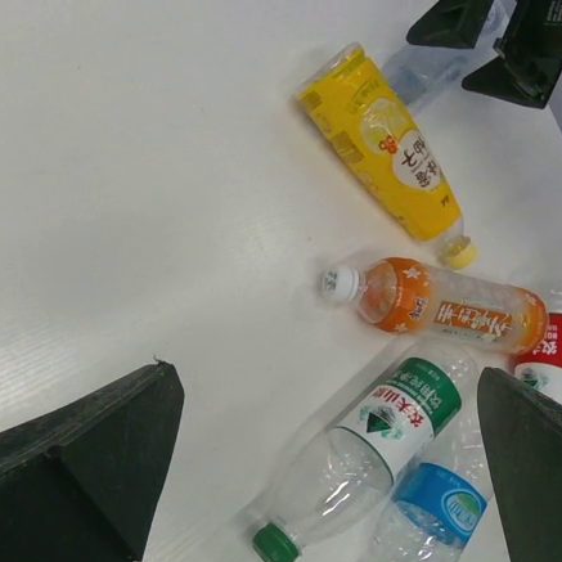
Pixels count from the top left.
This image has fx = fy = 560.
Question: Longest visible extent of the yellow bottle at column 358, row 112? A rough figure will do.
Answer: 9 in

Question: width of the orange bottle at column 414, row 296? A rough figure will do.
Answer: 2 in

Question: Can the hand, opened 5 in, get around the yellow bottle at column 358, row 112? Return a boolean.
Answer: True

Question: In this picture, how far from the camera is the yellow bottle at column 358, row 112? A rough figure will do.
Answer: 17 in

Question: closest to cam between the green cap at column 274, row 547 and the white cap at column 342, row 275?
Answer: The green cap

